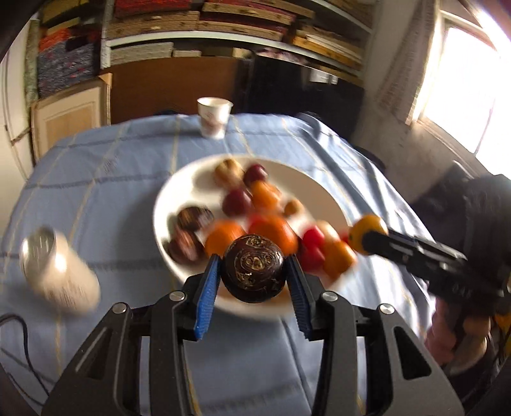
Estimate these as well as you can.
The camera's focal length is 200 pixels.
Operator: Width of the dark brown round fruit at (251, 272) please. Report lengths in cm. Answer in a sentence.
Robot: In reality, the dark brown round fruit at (251, 272) is 3.7cm wide.
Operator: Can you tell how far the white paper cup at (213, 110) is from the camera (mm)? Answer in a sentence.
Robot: The white paper cup at (213, 110) is at a depth of 369mm.
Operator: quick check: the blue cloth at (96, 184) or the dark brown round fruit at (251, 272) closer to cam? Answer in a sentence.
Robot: Between the blue cloth at (96, 184) and the dark brown round fruit at (251, 272), the lens is nearest to the dark brown round fruit.
